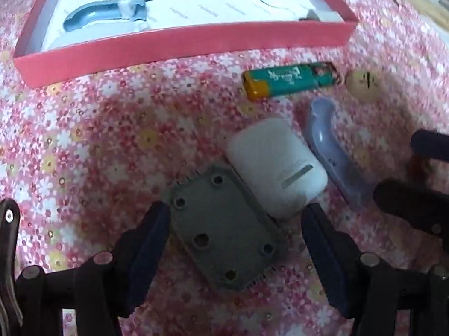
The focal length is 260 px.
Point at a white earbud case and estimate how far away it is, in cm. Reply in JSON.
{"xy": [276, 167], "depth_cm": 13.5}
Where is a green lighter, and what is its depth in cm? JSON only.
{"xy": [289, 81], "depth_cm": 17.9}
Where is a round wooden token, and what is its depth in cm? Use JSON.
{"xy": [363, 87], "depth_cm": 18.9}
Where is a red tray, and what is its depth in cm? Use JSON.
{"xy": [176, 50], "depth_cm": 17.6}
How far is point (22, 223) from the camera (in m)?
0.113
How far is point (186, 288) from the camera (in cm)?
11.6
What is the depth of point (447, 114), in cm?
21.9
